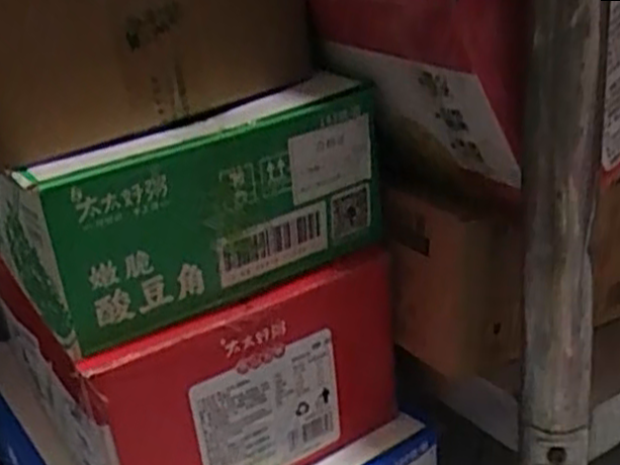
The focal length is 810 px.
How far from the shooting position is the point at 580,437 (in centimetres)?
57.6

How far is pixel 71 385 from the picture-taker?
21.44 inches

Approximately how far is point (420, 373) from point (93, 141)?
314mm

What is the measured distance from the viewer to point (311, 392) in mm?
615

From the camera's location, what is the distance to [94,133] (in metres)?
0.506

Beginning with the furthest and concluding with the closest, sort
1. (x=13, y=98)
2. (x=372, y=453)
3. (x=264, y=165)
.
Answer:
1. (x=372, y=453)
2. (x=264, y=165)
3. (x=13, y=98)

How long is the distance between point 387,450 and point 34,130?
1.214ft

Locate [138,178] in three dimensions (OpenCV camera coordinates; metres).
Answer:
(-0.106, -0.033, 0.496)

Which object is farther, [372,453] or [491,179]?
[372,453]

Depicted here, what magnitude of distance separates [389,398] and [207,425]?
6.69 inches

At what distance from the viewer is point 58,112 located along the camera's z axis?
49.3cm

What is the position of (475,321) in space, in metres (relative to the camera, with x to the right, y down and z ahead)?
(0.128, 0.069, 0.626)

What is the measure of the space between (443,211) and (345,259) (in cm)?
7.9

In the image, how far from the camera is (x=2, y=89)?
1.554 ft

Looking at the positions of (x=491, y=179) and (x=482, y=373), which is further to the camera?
(x=482, y=373)

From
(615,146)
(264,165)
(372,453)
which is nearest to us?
(264,165)

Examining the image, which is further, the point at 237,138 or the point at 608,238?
the point at 608,238

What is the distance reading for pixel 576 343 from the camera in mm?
577

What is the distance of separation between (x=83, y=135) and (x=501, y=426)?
0.389 meters

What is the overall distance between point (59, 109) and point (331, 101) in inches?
7.19

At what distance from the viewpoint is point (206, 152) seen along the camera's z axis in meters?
0.515

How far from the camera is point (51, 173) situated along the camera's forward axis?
480 millimetres

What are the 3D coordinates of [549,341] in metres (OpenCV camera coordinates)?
(0.174, 0.079, 0.590)
